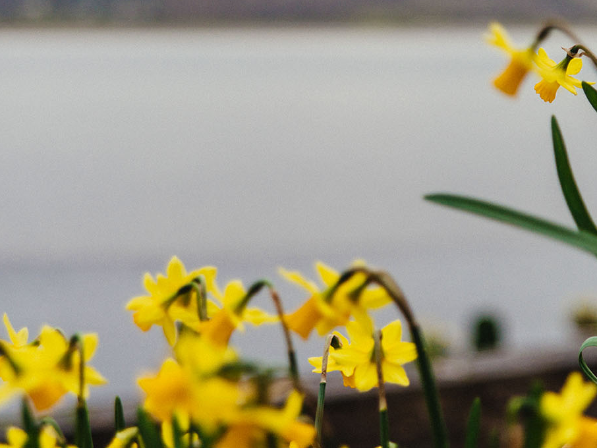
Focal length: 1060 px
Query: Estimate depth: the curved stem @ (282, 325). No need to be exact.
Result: Around 78 cm.
